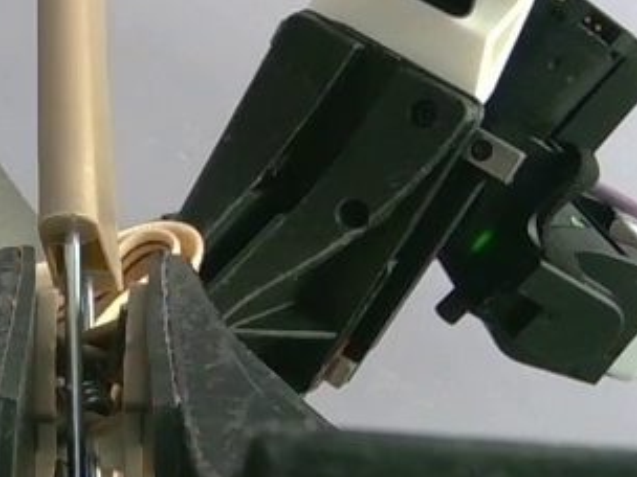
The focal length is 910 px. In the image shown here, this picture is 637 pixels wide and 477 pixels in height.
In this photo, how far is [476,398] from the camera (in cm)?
86.5

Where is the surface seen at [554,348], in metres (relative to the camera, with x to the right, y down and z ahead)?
(0.085, 0.041, 0.377)

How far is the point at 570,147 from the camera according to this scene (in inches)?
14.02

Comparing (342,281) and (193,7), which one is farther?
(193,7)

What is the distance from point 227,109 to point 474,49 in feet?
1.842

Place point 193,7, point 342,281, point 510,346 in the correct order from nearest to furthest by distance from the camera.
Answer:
1. point 342,281
2. point 510,346
3. point 193,7

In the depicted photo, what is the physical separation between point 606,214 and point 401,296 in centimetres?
14.8

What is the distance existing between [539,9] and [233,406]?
262 mm

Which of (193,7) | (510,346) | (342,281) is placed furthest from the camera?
(193,7)

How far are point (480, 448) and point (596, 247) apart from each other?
338 millimetres

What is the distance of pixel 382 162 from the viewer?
250 mm

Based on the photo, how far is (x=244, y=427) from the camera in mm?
80

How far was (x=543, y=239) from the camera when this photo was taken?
14.02 inches

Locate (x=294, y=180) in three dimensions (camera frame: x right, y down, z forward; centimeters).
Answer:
(-0.8, -1.7, 26.3)

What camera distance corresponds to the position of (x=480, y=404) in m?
0.866

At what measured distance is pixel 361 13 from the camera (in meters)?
0.275

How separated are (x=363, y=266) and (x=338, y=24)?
7.2 centimetres

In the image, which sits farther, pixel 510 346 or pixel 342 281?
pixel 510 346

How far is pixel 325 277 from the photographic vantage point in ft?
0.853

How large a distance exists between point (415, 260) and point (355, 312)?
0.99 inches

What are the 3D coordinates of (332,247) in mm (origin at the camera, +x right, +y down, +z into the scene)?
(2, 2, 243)

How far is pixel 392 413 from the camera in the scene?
87.0 centimetres
